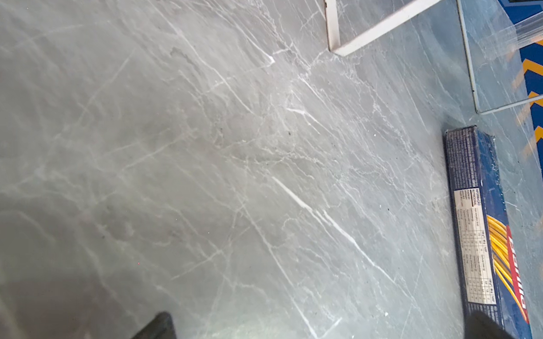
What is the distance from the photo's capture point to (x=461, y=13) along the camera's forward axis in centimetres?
38.6

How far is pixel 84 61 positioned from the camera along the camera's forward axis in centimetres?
12.7

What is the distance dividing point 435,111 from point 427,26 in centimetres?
10.0

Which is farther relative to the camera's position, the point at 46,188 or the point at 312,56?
the point at 312,56

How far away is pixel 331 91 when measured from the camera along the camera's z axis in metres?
0.203

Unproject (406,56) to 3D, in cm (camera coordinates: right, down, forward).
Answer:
(13.4, -10.5, 27.3)

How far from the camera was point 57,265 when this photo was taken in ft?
0.376

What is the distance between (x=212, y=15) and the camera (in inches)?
6.35

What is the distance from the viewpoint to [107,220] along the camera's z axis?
0.406 feet

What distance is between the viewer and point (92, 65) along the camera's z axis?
0.422ft

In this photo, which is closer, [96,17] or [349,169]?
[96,17]

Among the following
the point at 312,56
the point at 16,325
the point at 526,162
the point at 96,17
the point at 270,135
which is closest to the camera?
the point at 16,325

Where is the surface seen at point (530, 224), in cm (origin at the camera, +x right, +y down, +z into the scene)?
(43.0, 8.7, 43.2)

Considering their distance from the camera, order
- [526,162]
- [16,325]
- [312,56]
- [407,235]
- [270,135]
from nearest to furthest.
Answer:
1. [16,325]
2. [270,135]
3. [312,56]
4. [407,235]
5. [526,162]

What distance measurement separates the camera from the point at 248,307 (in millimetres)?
148

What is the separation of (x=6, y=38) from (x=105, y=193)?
0.188 ft

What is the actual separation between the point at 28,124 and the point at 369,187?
0.182 m

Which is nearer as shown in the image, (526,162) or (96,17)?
(96,17)

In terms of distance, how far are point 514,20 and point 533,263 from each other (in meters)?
0.553

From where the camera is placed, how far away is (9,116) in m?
0.114

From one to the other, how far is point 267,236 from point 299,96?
83 mm

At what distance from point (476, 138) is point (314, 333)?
233mm

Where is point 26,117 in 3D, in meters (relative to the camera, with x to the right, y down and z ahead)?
(-0.081, -0.017, 0.116)
